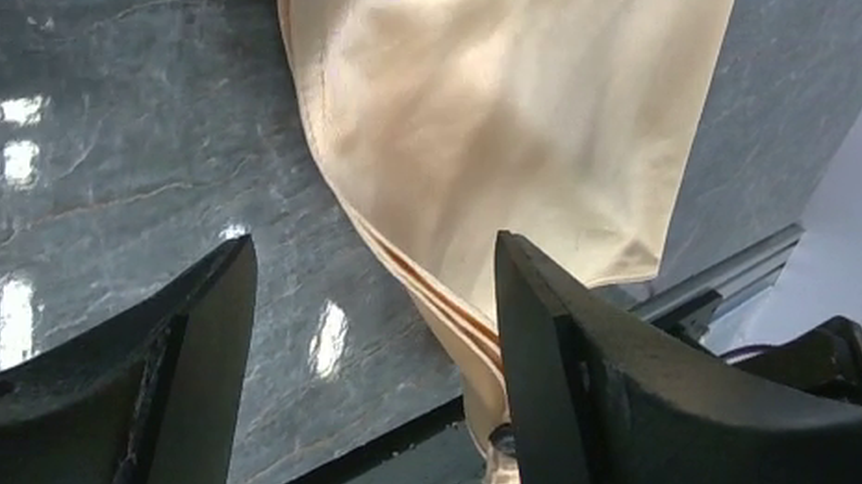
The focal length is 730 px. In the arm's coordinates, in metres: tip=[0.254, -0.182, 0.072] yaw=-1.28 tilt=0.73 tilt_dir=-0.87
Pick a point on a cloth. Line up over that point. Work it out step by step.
Cloth: at (505, 19)
Going straight down, the gripper lands at: (217, 122)
Error right in the image ~ 0.099 m
Error up in the image ~ 0.004 m
Image right, in the arm's axes = (cos(yaw), sin(yaw)) = (cos(-1.28), sin(-1.28)) = (0.287, -0.958)
Image up, in the arm's axes = (-sin(yaw), cos(yaw)) = (0.958, 0.287)
Move = error right * image right + error up * image up = 0.099 * (0.287, -0.958) + 0.004 * (0.958, 0.287) = (0.032, -0.094) m
New position = tip + move = (0.254, -0.182) + (0.032, -0.094) = (0.286, -0.276) m
Length of the move = sqrt(0.032**2 + (-0.094)**2) = 0.099 m
Lined up already (within 0.02 m)? 0.099 >= 0.02, so no
